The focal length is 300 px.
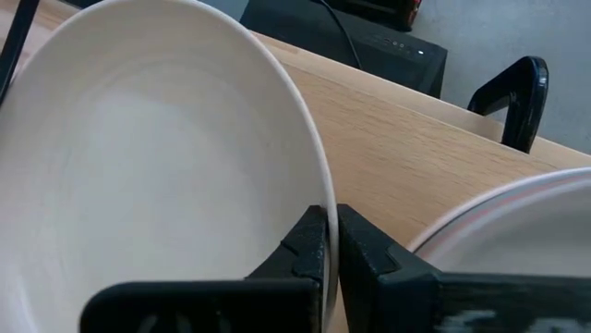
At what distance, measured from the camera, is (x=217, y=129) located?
0.139 metres

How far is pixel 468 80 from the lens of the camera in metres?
0.975

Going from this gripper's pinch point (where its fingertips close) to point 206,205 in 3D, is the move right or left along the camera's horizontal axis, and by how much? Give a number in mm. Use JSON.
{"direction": "left", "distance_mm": 57}

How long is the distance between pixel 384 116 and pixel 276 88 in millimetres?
52

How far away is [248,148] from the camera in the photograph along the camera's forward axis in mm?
133

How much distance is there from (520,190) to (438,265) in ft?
0.123

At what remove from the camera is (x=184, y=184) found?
5.88 inches

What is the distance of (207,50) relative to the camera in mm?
129

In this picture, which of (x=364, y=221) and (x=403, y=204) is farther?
(x=403, y=204)

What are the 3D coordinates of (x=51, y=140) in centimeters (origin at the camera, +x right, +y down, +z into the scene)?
(-13.7, -1.5, 16.2)

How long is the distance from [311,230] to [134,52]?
0.420 ft

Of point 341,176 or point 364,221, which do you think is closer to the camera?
point 364,221

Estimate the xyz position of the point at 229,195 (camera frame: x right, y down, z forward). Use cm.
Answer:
(-3.4, 1.4, 14.0)

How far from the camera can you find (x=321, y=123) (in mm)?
143

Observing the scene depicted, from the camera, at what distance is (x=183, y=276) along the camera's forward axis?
0.484 feet

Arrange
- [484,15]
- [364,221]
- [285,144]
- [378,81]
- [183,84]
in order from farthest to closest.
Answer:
[484,15] → [378,81] → [183,84] → [285,144] → [364,221]

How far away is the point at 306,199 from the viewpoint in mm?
115

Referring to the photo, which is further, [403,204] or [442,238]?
[403,204]

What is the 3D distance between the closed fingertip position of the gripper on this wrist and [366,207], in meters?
0.033

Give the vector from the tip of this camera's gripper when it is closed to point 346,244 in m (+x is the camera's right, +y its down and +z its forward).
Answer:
(0.002, 0.002, -0.029)

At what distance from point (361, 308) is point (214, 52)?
0.371ft

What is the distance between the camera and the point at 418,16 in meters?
1.012

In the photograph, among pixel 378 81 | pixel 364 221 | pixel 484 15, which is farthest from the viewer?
pixel 484 15

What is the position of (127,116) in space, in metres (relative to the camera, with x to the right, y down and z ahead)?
(-0.091, -0.027, 0.156)

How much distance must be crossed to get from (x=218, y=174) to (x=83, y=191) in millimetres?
86

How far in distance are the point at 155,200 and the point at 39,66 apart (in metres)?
0.089

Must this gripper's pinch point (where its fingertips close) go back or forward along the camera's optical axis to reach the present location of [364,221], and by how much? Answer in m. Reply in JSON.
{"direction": "back", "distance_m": 0.020}
